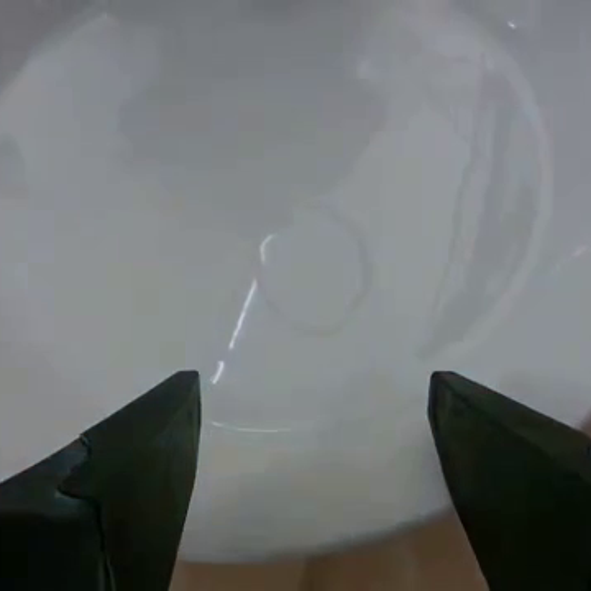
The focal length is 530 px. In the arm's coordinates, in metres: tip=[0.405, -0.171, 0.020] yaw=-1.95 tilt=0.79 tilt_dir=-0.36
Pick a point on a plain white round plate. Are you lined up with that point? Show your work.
Plain white round plate: at (306, 197)
Spot straight below the gripper: (314, 411)
Gap right in the picture ≈ -0.001 m
Gap up in the picture ≈ 0.059 m
Picture right, in the arm's axes = (cos(yaw), sin(yaw)) = (cos(-1.95), sin(-1.95)) = (-0.370, -0.929)
Picture up, in the arm's axes = (-sin(yaw), cos(yaw)) = (0.929, -0.370)
Move = gap right × picture right + gap up × picture up = -0.001 × (-0.370, -0.929) + 0.059 × (0.929, -0.370) = (0.055, -0.021) m
Goal = tip + move = (0.405, -0.171) + (0.055, -0.021) = (0.460, -0.192) m
Distance to move = √(0.055² + (-0.021)²) = 0.059 m
Lined up (within 0.02 m)? 0.059 ≥ 0.02, so no
